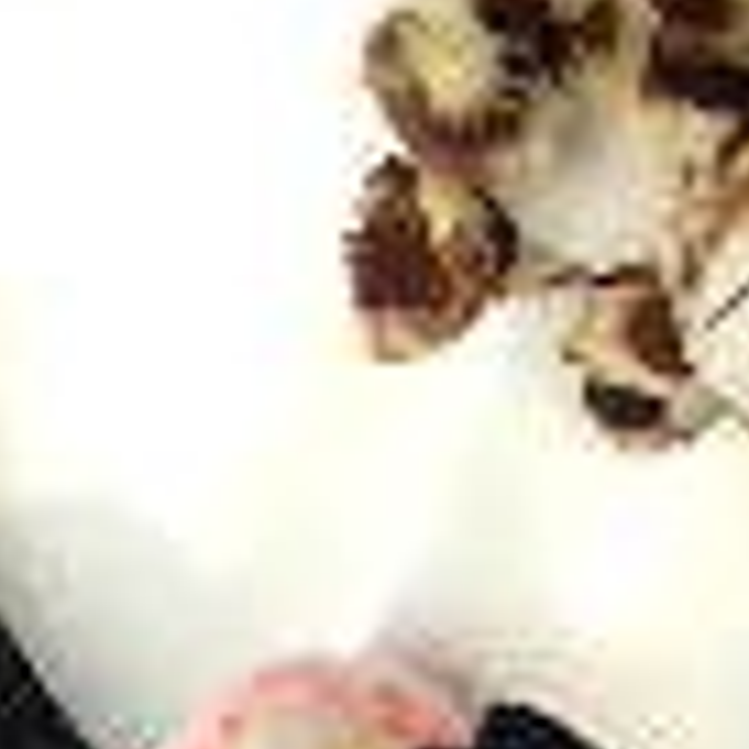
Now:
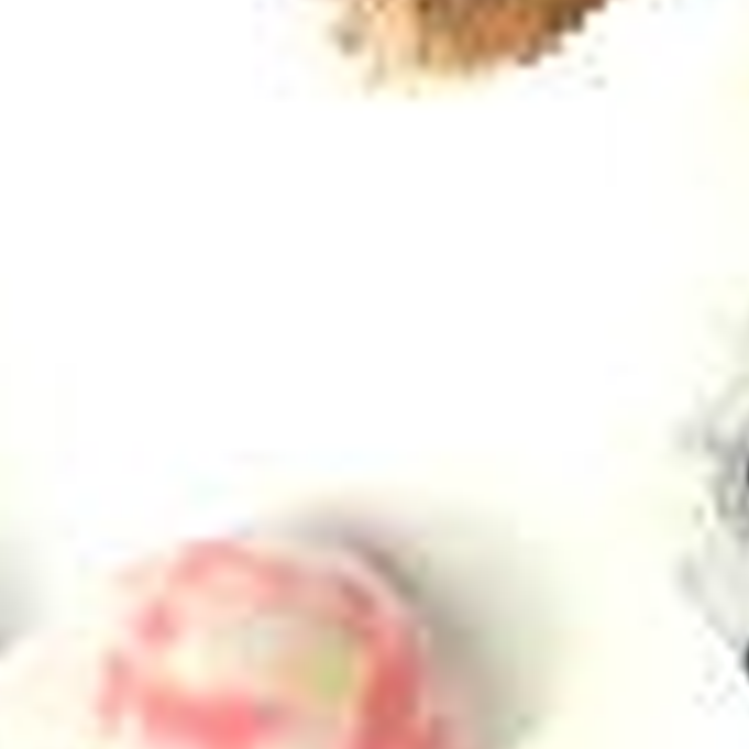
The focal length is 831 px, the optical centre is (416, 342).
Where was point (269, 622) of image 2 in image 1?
[316, 716]
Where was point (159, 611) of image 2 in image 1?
[236, 714]
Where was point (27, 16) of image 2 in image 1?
[140, 269]
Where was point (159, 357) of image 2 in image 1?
[262, 528]
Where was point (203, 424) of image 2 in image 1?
[300, 579]
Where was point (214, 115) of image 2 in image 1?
[278, 329]
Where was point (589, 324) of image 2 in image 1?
[572, 455]
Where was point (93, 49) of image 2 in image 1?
[189, 289]
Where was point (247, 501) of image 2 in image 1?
[339, 641]
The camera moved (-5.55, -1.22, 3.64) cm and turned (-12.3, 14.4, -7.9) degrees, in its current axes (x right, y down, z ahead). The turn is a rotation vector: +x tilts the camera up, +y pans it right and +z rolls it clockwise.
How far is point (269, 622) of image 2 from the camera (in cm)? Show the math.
In image 1: (316, 716)
Lens distortion: too large to triangulate
Depth ≈ 16.2 cm
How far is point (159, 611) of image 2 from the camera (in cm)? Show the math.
In image 1: (236, 714)
Lens distortion: too large to triangulate
Depth ≈ 16.5 cm
